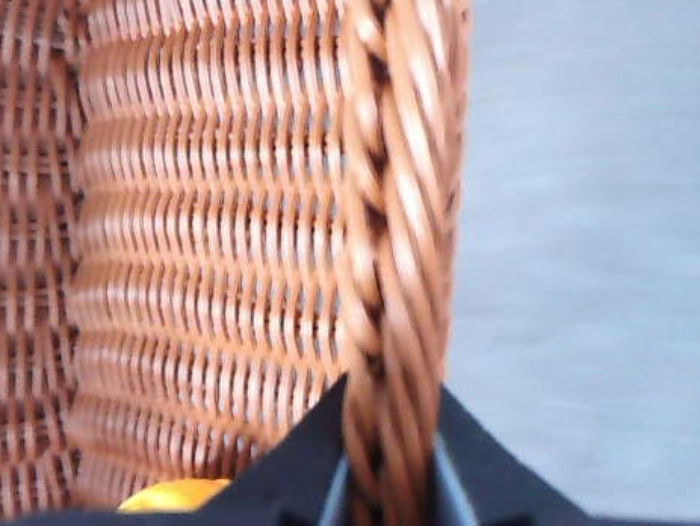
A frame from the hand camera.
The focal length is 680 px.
Operator: From where this photo was taken, how far away is the spot at [88, 464]? [centimetres] A rough figure will do. Leave out the unit.
Robot: 23
Operator: From where this photo was taken, how far away is the spot at [121, 463]? [centimetres] A rough figure will do. Leave out the unit.
Robot: 22
Operator: From where this photo was taken, how far away is the spot at [219, 298]? [centimetres] A rough figure will do. Leave out the unit.
Robot: 20
Operator: From where this photo was taken, how far away is the spot at [681, 479]? [centimetres] A rough figure will do. Leave out the unit.
Robot: 28
